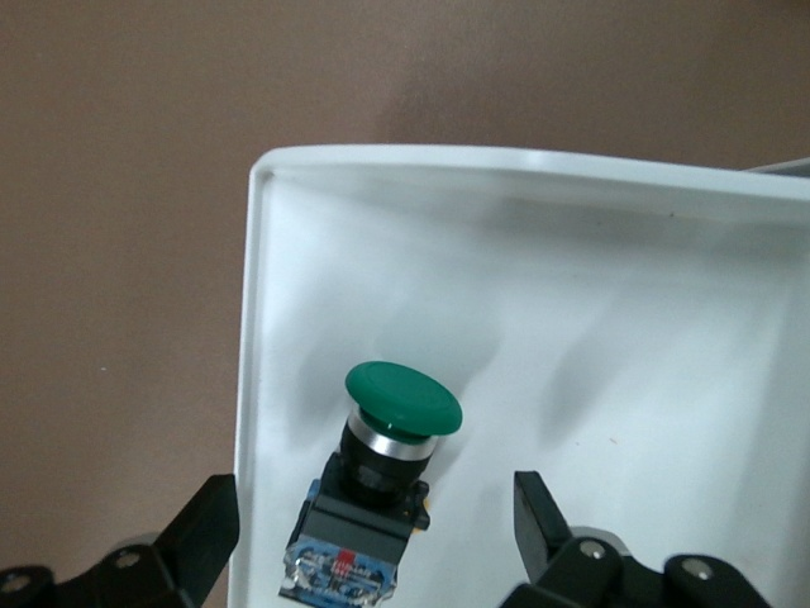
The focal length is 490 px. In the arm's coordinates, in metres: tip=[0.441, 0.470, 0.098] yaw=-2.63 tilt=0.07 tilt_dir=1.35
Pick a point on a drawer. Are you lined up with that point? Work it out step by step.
Drawer: pixel (634, 293)
Spot straight below the gripper: (375, 484)
Error right in the image ≈ 0.097 m
Error up in the image ≈ 0.059 m
Image right, in the arm's axes = (cos(yaw), sin(yaw)) = (cos(-2.63), sin(-2.63)) = (-0.872, -0.490)
Image up, in the arm's axes = (-sin(yaw), cos(yaw)) = (0.490, -0.872)
Move = error right × image right + error up × image up = 0.097 × (-0.872, -0.490) + 0.059 × (0.490, -0.872) = (-0.056, -0.099) m
Target = tip + move = (0.441, 0.470) + (-0.056, -0.099) = (0.385, 0.371) m
Length of the move = √((-0.056)² + (-0.099)²) = 0.114 m
Lined up (within 0.02 m)? 0.114 ≥ 0.02, so no
